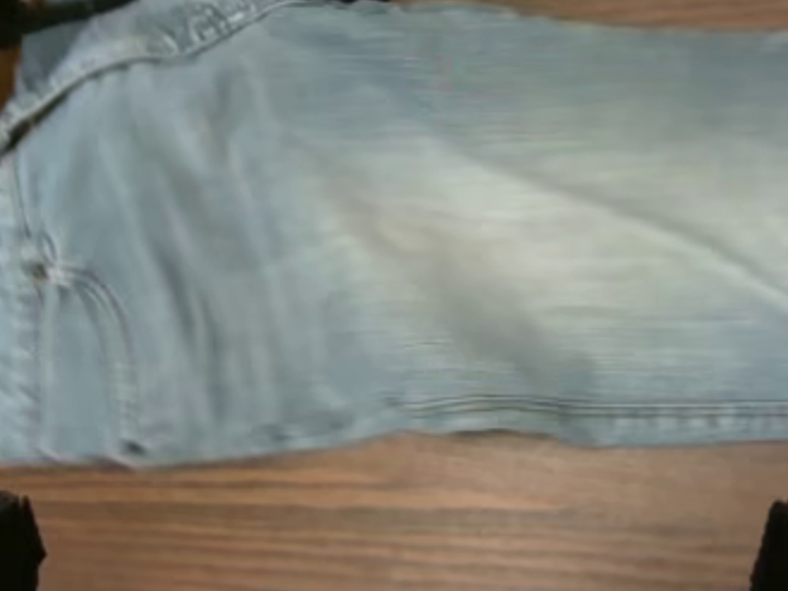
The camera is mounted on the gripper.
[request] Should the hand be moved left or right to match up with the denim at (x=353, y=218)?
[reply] Left
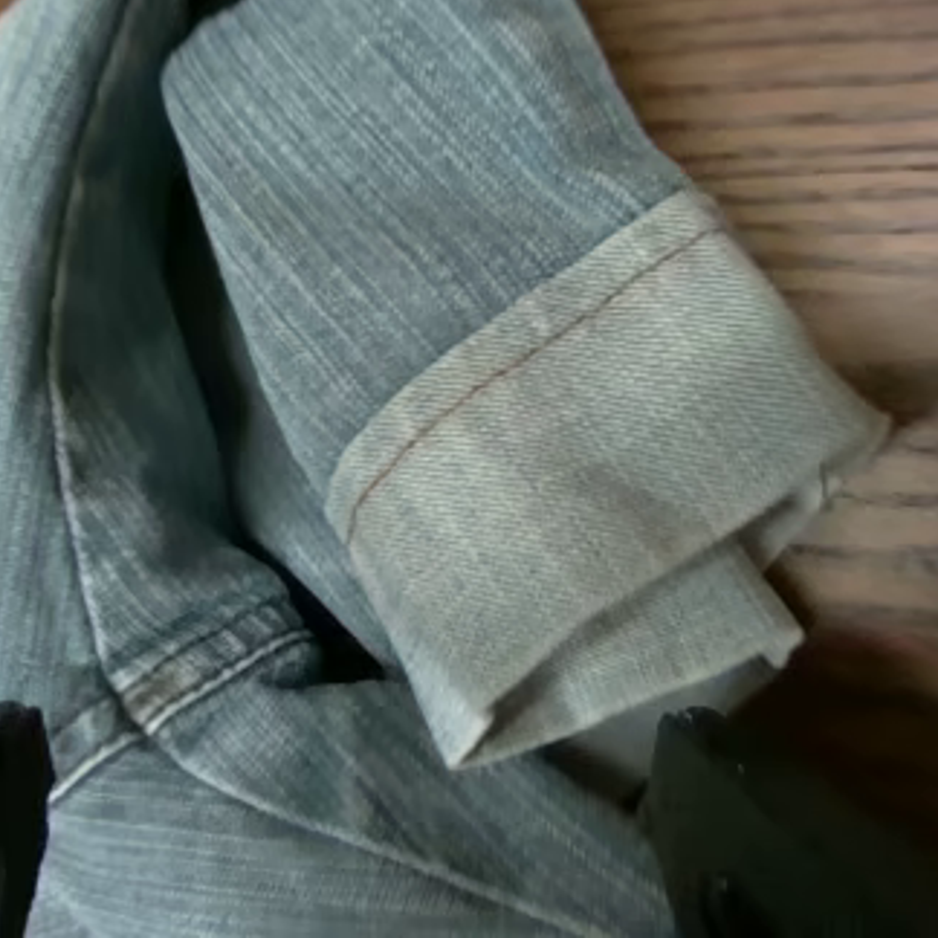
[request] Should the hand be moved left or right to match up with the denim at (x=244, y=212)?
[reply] Left
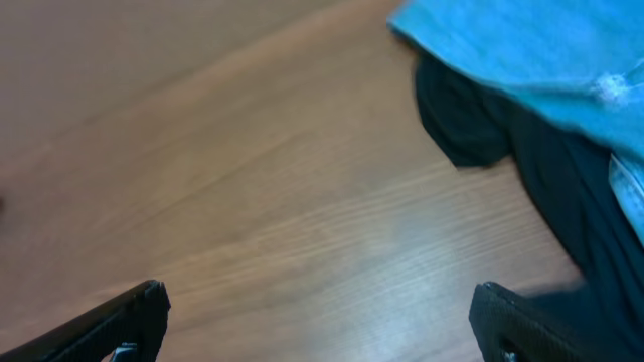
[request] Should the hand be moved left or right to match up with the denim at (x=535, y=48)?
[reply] Right
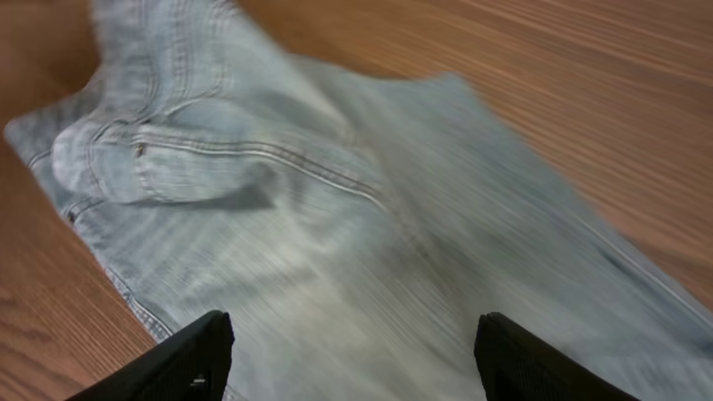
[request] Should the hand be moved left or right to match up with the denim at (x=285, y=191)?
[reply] Left
